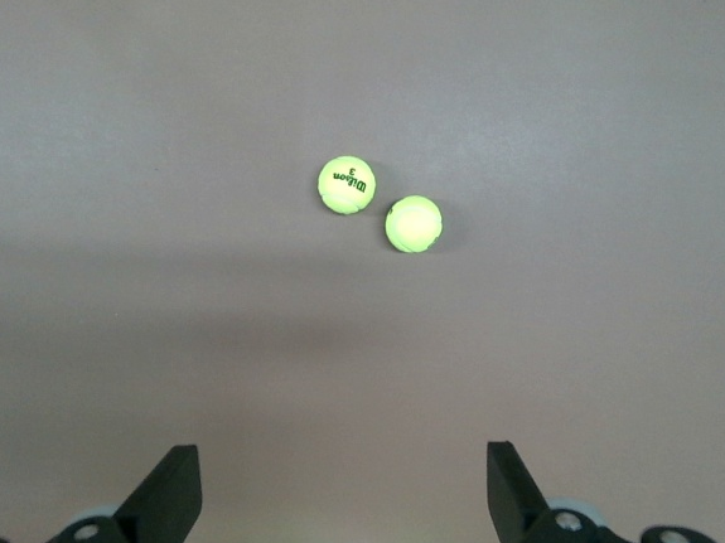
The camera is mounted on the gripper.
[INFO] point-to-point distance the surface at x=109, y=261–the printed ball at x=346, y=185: 13.7 inches.
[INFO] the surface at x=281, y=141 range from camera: 24.3 inches.
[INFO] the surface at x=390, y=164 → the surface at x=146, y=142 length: 12.3 inches.
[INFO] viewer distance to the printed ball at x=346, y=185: 22.1 inches.
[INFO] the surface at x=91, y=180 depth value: 25.3 inches.
